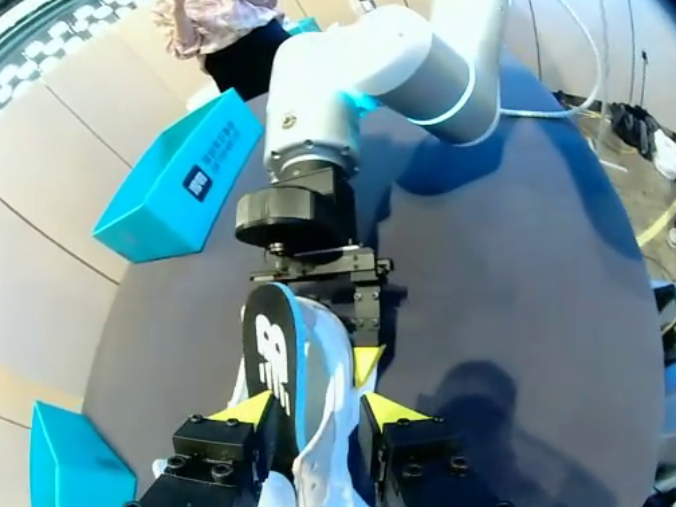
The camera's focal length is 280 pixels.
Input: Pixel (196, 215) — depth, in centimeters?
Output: 45.1
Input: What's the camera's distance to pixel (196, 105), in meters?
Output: 1.699
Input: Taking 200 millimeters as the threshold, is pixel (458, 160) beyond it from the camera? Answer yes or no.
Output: yes
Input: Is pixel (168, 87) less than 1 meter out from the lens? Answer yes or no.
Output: no
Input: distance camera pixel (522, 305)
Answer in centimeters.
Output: 22.0
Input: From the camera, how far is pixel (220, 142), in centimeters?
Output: 50.8
